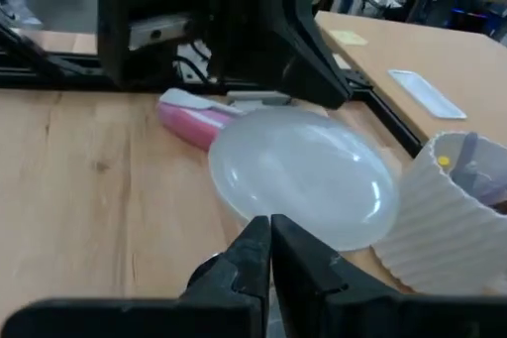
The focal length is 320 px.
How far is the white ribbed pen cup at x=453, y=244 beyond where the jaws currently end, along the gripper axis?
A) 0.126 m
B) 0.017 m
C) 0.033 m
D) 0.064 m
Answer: A) 0.126 m
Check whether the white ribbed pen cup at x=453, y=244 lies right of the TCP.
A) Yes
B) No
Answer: A) Yes
